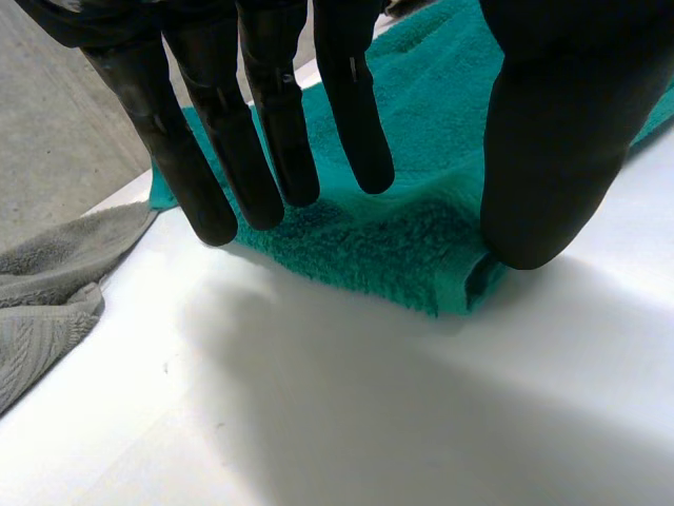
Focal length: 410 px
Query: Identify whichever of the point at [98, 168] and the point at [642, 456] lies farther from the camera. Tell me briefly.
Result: Looks like the point at [98, 168].
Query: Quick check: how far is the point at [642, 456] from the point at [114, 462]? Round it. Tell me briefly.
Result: About 0.14 m, straight-line.
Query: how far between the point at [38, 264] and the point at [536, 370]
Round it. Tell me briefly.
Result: Roughly 0.38 m in a straight line.
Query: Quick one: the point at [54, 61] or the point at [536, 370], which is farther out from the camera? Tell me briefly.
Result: The more distant is the point at [54, 61].
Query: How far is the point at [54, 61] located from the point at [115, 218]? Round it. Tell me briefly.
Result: Roughly 0.35 m.
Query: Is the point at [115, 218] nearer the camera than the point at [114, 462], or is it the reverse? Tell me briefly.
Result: The point at [114, 462] is in front.
